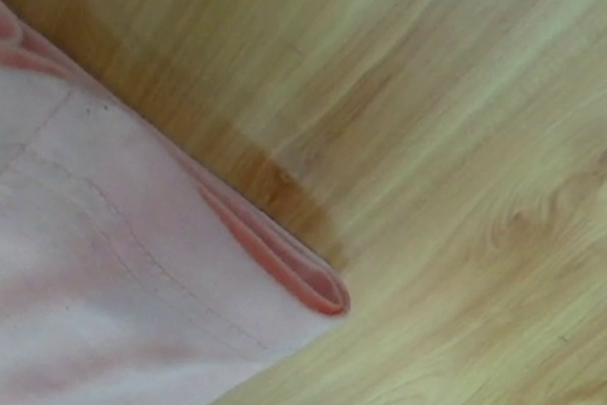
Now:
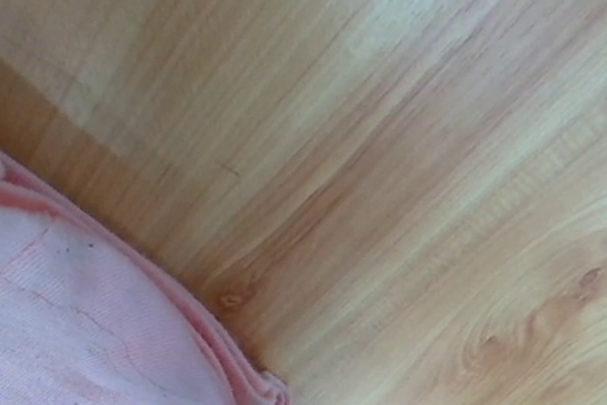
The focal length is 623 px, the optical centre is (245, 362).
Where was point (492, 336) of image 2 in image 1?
[518, 213]
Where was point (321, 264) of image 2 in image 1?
[369, 142]
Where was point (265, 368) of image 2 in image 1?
[314, 242]
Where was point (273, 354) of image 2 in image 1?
[323, 228]
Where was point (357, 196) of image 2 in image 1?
[405, 75]
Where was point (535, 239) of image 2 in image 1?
[561, 117]
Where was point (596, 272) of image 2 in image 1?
out of view
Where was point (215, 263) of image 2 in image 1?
[277, 140]
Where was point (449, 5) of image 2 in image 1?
out of view
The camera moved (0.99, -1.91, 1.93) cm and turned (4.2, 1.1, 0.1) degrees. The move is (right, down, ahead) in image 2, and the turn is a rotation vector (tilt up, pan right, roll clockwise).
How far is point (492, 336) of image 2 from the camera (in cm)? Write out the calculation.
In image 1: (518, 213)
Lens distortion: small
Corrected for the turn = (518, 213) rotated by (-4.2, -1.1, -0.1) degrees = (500, 261)
Shift in y = 261 − 336 = -75 px
Pixels from centre = 261 − 362 = -101 px
Depth = (focal length × move down − pixels from centre × move ahead) ÷ shift = (623 × (-1.91) − (-101) × 1.93) ÷ (-75) = (-1189.93 − (-194.93)) ÷ (-75) = -995 ÷ (-75) = 13.3 cm
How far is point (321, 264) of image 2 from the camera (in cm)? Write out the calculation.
In image 1: (369, 142)
Lens distortion: small
Corrected for the turn = (369, 142) rotated by (-4.2, -1.1, -0.1) degrees = (354, 193)
Shift in y = 193 − 264 = -71 px
Pixels from centre = 193 − 362 = -169 px
Depth = (focal length × move down − pixels from centre × move ahead) ÷ shift = (623 × (-1.91) − (-169) × 1.93) ÷ (-71) = (-1189.93 − (-326.17)) ÷ (-71) = -863.76 ÷ (-71) = 12.2 cm
